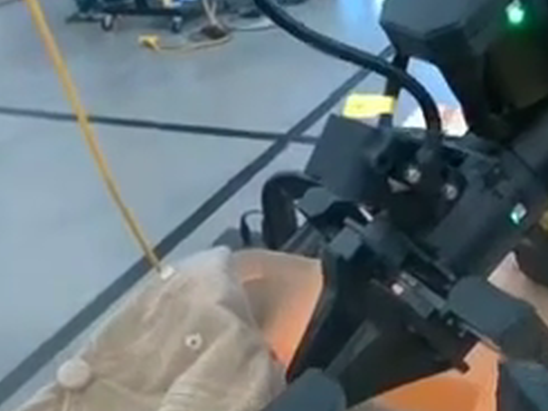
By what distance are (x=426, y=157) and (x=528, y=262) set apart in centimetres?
21.1

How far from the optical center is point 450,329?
298mm

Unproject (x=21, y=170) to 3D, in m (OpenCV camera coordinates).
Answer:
(-1.005, -0.134, 3.036)

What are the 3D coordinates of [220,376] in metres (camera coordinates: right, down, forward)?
(-0.021, 0.068, 0.288)

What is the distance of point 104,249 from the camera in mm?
2400

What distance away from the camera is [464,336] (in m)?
0.302

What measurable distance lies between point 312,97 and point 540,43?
3.011 meters

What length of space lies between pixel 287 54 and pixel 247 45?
1.030 feet

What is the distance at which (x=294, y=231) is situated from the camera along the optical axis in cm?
61.3

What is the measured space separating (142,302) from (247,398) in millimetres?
61

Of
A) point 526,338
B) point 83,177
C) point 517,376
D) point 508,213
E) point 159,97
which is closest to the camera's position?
point 517,376

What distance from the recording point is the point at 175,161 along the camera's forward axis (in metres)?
2.906

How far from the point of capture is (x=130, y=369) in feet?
0.969

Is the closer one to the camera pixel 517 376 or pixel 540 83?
pixel 517 376

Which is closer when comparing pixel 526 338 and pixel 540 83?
pixel 526 338

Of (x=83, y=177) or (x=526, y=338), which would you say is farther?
(x=83, y=177)

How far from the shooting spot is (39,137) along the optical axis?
10.922 ft

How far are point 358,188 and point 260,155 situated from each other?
100.16 inches

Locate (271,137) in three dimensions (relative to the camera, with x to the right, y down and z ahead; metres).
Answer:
(-0.001, -0.273, 2.988)

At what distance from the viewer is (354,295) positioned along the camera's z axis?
0.306 m

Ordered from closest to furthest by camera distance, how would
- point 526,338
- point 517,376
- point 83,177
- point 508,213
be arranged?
point 517,376 → point 526,338 → point 508,213 → point 83,177

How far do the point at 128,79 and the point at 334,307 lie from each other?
3691 mm

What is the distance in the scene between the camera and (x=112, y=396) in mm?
290
